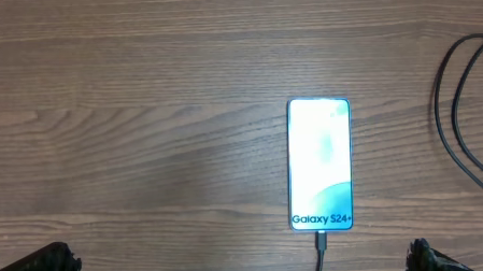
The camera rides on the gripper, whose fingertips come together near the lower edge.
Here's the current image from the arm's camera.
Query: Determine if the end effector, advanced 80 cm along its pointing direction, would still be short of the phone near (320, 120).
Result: no
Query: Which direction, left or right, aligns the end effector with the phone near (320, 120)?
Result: right
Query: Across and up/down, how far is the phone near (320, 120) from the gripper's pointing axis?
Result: 8.9 cm right, then 9.3 cm down
